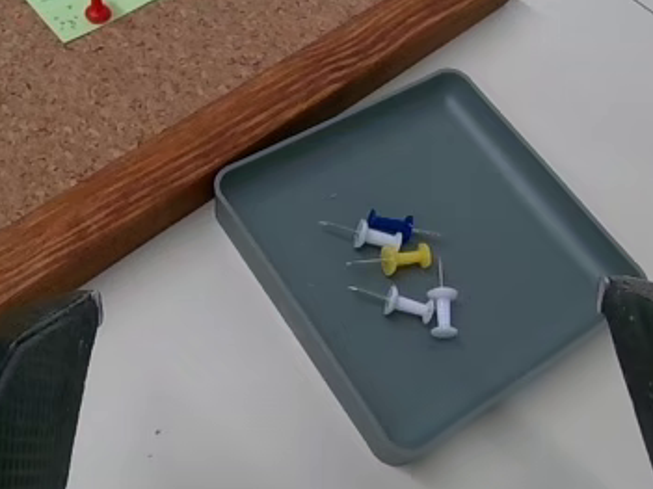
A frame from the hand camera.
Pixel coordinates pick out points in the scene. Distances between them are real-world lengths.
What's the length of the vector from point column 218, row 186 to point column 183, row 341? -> ~4 centimetres
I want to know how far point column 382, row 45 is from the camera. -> ~23 centimetres
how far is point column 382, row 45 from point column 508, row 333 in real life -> ~9 centimetres
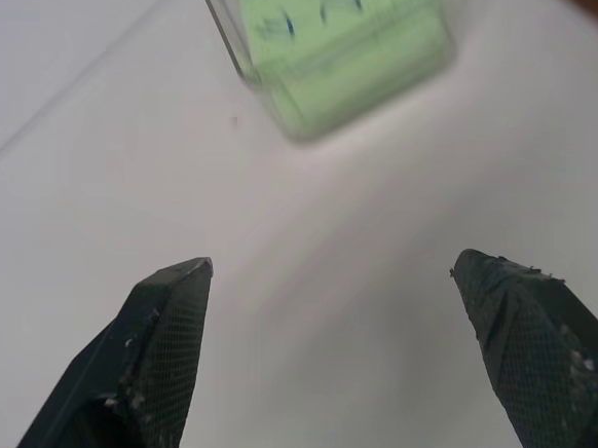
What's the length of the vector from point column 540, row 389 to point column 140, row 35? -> ~30 centimetres
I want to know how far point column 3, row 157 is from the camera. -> ~29 centimetres
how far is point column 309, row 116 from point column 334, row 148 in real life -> ~2 centimetres
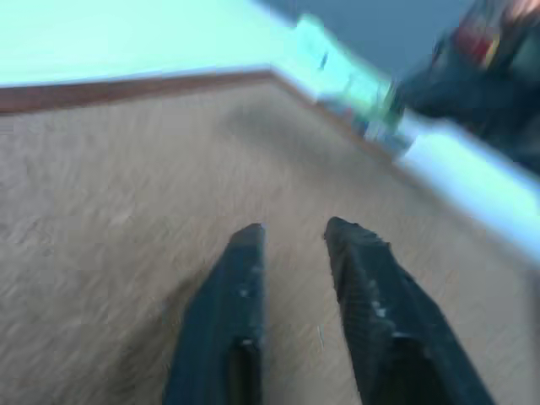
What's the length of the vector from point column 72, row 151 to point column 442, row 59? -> ~17 centimetres
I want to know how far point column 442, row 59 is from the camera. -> ~16 centimetres
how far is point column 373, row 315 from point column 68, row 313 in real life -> ~8 centimetres
